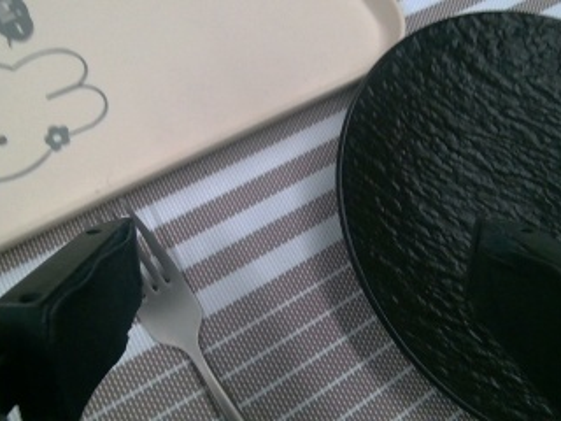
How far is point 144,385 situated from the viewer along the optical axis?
5.88 inches

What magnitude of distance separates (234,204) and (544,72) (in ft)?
0.59

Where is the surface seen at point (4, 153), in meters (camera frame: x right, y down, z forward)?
(-0.123, -0.025, 0.165)

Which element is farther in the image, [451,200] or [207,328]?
[451,200]

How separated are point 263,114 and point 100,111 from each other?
0.08m

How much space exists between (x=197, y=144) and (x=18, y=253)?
0.292 feet

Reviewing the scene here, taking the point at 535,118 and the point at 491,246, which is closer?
the point at 491,246

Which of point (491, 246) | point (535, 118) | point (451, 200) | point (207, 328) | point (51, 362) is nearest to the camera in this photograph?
point (51, 362)

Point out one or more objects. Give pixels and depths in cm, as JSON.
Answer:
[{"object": "fork", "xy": [174, 320], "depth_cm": 15.6}, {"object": "plate", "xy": [495, 165], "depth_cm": 19.2}]

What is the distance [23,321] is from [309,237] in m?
0.13

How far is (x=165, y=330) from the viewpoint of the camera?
0.15m

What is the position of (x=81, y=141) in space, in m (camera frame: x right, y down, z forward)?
(-0.092, -0.032, 0.172)

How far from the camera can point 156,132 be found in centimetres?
17.9

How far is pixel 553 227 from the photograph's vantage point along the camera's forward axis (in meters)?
0.19

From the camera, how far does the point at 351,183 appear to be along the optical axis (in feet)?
0.54

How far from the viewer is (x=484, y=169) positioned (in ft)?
0.62

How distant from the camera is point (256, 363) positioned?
158mm

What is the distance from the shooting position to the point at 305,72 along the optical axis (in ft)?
0.66
